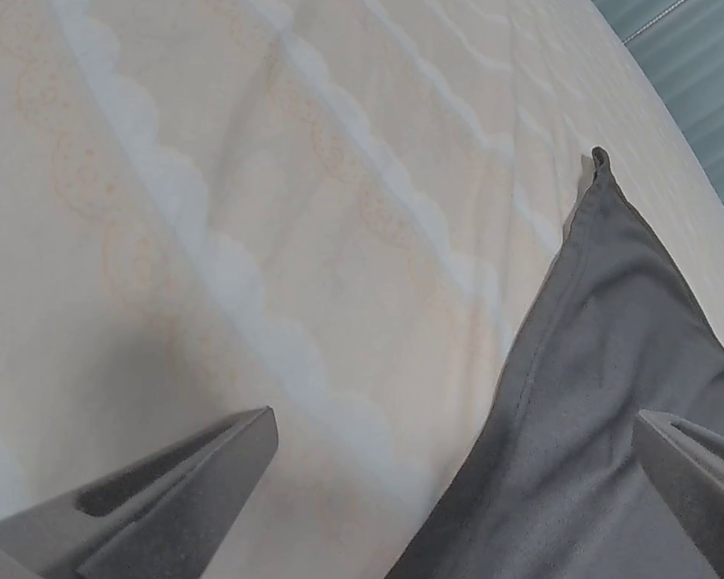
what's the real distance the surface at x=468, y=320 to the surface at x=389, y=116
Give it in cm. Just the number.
9.5
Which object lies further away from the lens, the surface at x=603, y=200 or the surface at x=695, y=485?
surface at x=603, y=200
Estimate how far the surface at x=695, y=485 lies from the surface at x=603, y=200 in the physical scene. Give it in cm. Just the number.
24.3
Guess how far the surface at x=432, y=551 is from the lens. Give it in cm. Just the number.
10.4
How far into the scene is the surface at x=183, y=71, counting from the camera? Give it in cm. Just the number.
11.5
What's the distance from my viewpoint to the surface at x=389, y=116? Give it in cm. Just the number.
16.2
